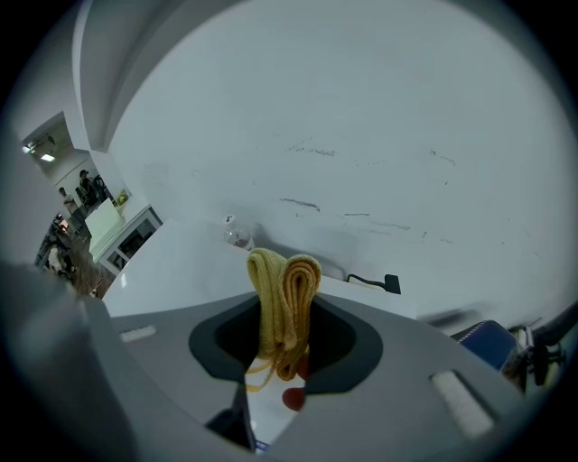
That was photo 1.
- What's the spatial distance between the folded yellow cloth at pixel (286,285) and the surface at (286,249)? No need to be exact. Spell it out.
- two hundred ninety-three millimetres
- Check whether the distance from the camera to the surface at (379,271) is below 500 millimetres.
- yes
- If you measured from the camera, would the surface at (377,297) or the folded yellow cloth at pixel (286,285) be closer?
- the folded yellow cloth at pixel (286,285)
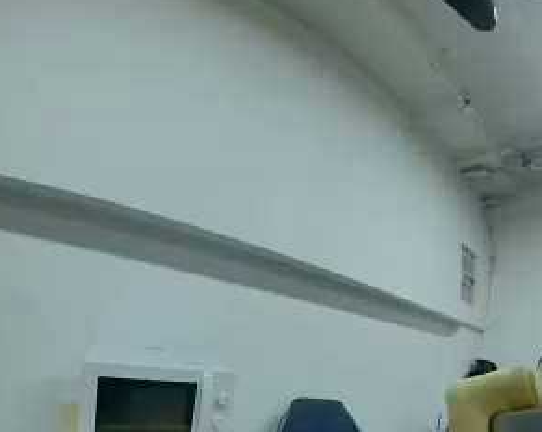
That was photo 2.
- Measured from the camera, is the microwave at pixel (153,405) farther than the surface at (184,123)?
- no
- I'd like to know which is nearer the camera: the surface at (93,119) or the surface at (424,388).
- the surface at (93,119)
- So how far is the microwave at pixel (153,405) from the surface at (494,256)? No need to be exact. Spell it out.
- three thousand eight hundred thirty-four millimetres
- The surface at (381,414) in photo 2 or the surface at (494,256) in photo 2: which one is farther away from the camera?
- the surface at (494,256) in photo 2
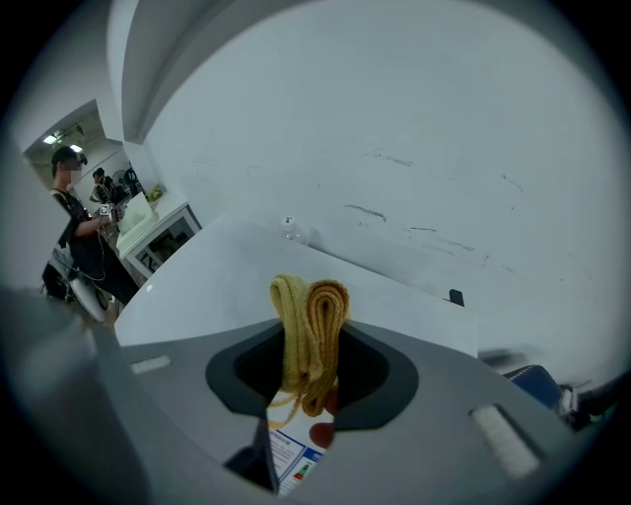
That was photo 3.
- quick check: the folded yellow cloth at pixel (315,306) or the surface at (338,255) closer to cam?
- the folded yellow cloth at pixel (315,306)
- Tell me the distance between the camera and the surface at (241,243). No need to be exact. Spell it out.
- two hundred eight millimetres
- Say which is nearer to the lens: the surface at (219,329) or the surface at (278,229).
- the surface at (219,329)
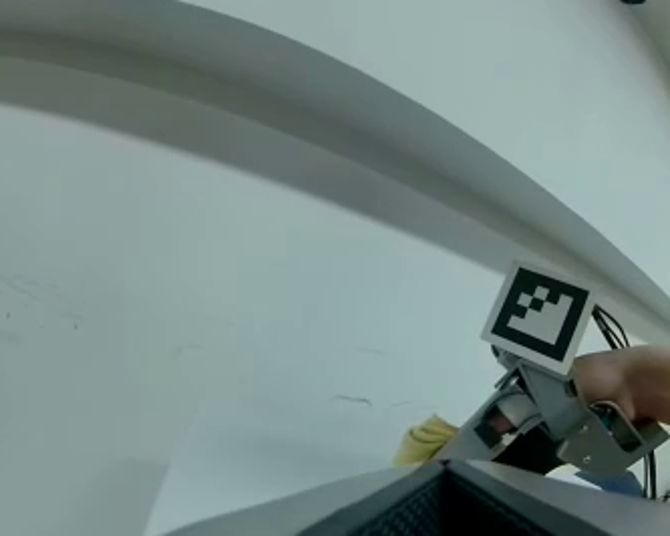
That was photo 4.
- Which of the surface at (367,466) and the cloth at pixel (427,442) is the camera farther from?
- the surface at (367,466)
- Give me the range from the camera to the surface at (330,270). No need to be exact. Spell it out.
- five hundred seventy-three millimetres
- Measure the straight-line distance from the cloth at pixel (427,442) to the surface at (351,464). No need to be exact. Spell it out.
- four hundred nine millimetres
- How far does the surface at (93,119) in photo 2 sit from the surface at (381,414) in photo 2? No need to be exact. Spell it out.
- two thousand four hundred nine millimetres
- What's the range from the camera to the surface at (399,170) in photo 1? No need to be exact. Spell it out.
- one hundred forty-eight millimetres
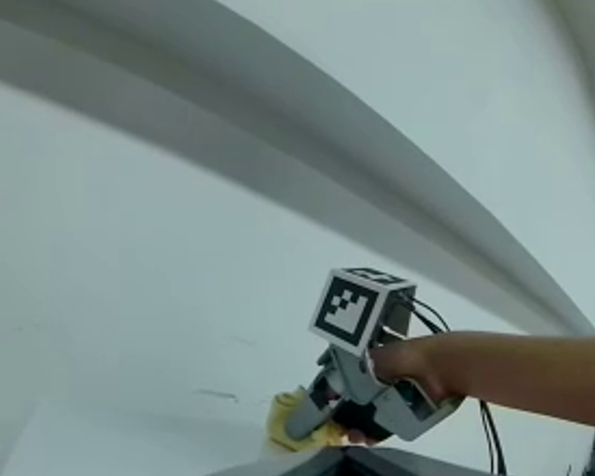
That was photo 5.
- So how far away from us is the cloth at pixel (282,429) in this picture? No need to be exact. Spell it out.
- three hundred twenty millimetres
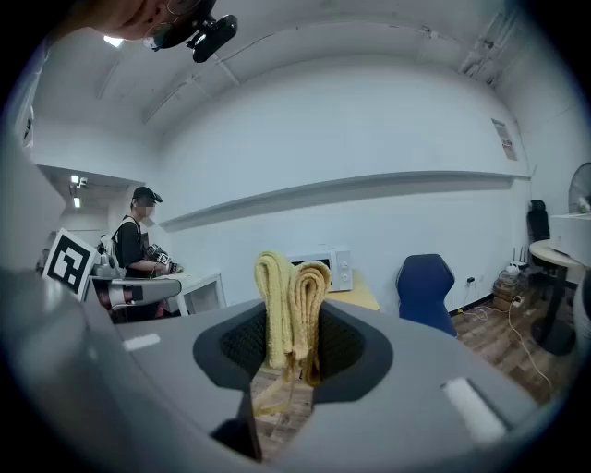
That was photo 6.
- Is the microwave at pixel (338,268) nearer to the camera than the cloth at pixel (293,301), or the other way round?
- the cloth
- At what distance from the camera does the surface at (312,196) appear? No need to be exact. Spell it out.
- one thousand two hundred forty-nine millimetres
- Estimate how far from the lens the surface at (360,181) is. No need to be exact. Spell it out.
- one thousand one hundred twenty-three millimetres
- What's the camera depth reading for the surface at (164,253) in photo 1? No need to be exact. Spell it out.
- one hundred seventy-six millimetres
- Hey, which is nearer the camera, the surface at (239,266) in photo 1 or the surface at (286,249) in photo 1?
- the surface at (239,266) in photo 1
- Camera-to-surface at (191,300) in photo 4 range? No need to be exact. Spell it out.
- five hundred nine millimetres
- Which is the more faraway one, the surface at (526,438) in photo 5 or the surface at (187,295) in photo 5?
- the surface at (526,438) in photo 5
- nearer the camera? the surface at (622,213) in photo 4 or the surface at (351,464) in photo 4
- the surface at (351,464) in photo 4
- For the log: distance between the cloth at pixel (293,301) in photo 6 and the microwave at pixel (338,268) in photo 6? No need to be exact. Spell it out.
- seven hundred fifty millimetres
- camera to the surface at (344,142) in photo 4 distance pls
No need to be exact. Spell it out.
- six hundred eleven millimetres
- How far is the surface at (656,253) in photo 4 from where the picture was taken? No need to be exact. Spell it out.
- seven hundred one millimetres
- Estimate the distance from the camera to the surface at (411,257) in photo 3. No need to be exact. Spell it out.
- two hundred sixty-seven millimetres
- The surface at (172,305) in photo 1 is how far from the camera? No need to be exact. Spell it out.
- one hundred twenty-one millimetres
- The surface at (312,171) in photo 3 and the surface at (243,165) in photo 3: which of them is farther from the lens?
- the surface at (243,165) in photo 3
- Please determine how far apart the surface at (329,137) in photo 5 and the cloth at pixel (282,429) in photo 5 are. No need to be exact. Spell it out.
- five hundred thirty millimetres
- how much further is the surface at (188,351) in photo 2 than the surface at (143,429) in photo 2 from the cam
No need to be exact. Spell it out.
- five hundred twenty-two millimetres
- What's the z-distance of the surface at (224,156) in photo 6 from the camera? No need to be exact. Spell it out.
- one thousand two hundred ninety-nine millimetres
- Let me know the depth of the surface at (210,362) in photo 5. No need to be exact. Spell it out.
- five hundred two millimetres
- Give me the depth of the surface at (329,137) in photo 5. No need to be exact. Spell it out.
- six hundred forty-five millimetres
